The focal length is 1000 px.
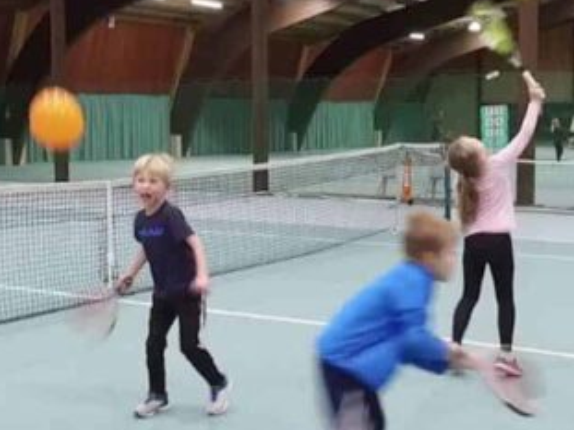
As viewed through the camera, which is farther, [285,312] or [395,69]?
[395,69]

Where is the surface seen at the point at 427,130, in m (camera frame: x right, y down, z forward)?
(6.01, -3.64, 42.70)

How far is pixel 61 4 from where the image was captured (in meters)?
21.5

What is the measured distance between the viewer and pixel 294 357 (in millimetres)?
7056

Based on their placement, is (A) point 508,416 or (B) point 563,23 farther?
(B) point 563,23

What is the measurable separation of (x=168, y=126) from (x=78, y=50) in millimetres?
4226

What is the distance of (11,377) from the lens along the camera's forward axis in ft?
21.6

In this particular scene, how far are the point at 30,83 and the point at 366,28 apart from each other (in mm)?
13134

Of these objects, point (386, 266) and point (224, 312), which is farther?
point (386, 266)

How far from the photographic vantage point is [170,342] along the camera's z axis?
25.1ft

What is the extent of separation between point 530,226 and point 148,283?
691cm

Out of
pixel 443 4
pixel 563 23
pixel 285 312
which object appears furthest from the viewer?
pixel 563 23

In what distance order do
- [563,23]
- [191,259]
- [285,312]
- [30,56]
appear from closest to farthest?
[191,259], [285,312], [30,56], [563,23]

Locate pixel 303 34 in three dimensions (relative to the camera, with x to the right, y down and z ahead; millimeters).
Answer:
(647, -6970, 38491)

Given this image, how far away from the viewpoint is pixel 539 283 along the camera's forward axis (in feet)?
33.0

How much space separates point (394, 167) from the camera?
21657 millimetres

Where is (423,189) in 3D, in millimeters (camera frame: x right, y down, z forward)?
(2836, -539, 20733)

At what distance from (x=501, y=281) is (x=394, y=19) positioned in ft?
101

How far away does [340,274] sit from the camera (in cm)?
1066

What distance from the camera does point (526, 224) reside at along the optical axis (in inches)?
592

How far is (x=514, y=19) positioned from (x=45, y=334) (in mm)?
28665

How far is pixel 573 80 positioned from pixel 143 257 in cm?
3931

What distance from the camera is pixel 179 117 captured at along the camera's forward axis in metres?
32.6
